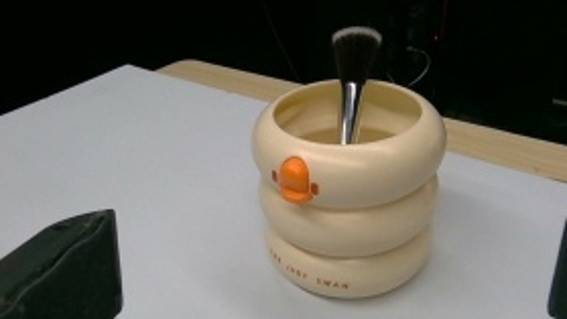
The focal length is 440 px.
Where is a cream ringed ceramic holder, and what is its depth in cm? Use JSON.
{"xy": [348, 196], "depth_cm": 20.6}
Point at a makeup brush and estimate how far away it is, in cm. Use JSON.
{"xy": [354, 41], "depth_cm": 24.6}
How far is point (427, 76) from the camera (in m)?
1.610
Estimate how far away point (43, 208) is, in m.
0.356
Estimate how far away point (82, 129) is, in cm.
46.9
